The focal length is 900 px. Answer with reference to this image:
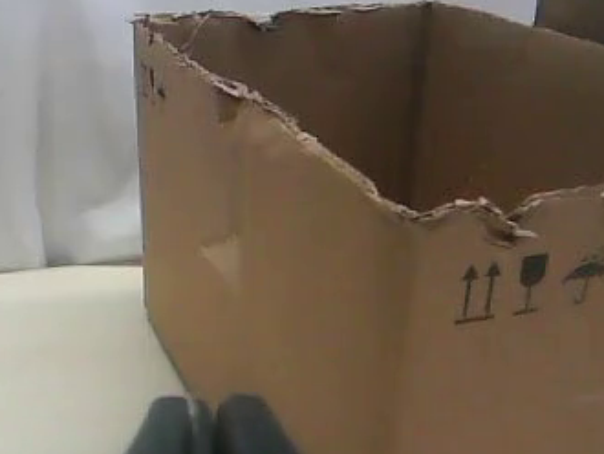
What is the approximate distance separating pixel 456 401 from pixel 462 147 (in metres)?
0.300

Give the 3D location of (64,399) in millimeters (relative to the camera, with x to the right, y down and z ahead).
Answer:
(-139, 102, 516)

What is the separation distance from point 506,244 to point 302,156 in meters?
0.082

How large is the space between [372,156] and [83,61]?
209 millimetres

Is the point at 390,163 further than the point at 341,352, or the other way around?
the point at 390,163

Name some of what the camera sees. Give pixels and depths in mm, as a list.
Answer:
- cardboard box (553, 414): 322 mm

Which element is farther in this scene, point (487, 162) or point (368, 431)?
point (487, 162)

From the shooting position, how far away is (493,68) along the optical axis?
1.791 ft

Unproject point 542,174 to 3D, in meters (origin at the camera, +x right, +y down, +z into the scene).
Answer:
(0.132, -0.028, 0.517)

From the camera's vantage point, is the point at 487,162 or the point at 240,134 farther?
the point at 487,162

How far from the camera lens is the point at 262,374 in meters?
0.397

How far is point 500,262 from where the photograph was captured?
0.283m

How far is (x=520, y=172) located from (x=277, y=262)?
0.221 meters

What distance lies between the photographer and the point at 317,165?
31.5 cm

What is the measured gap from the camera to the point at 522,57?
52.3cm

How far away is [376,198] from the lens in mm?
279

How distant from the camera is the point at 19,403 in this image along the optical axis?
0.511m

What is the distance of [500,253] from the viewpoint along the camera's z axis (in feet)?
0.923
